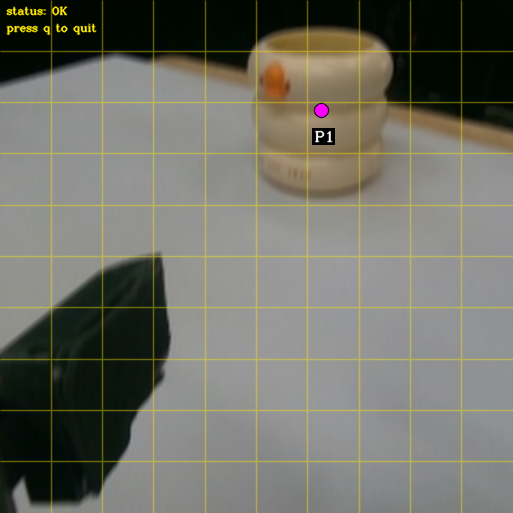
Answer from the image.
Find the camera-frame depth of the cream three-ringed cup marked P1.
12.1 inches.
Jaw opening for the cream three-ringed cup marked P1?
3.8 inches.
